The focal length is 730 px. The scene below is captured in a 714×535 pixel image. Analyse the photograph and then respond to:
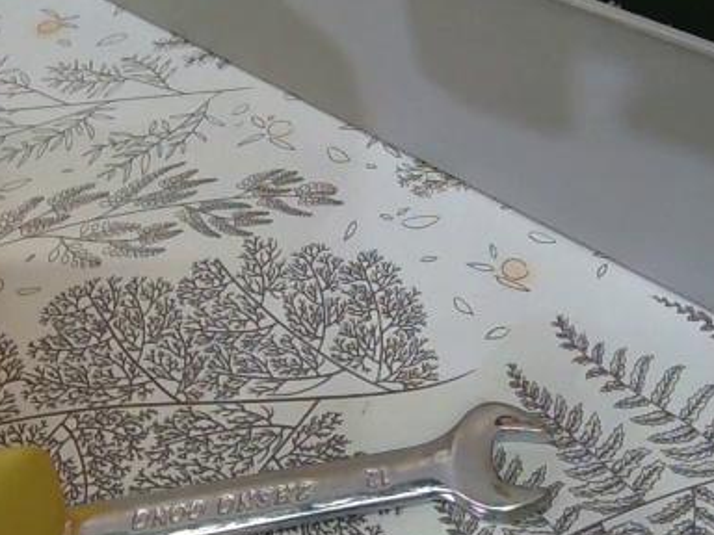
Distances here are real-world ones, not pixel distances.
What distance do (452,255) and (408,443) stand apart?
57mm

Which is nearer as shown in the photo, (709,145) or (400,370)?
(709,145)

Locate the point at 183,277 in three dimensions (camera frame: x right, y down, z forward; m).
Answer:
(-0.049, 0.002, 0.211)

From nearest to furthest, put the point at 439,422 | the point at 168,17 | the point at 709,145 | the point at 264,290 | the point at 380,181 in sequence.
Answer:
1. the point at 709,145
2. the point at 439,422
3. the point at 264,290
4. the point at 380,181
5. the point at 168,17

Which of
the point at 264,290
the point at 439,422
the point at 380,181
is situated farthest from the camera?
the point at 380,181

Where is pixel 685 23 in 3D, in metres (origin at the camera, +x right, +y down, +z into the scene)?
(0.069, -0.051, 0.143)

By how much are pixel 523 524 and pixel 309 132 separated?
0.139 m

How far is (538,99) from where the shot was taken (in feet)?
0.574

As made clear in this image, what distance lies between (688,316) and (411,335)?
2.94 inches

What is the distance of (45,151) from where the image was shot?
0.246m

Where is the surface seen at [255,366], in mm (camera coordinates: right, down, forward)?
(-26, 25, 193)

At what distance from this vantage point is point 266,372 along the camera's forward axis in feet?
0.629

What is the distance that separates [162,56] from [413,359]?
158 millimetres

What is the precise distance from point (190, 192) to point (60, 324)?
0.054 metres

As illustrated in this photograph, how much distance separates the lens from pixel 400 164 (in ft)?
0.759

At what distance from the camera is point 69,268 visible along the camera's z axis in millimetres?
216

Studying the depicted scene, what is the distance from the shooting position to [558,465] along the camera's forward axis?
0.171m

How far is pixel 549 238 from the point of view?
21.0 cm

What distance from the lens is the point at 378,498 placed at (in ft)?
0.555

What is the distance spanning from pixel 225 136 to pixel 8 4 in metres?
0.130

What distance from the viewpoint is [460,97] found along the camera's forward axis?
0.194m

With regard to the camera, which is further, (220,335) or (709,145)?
(220,335)

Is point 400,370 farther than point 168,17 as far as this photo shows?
No
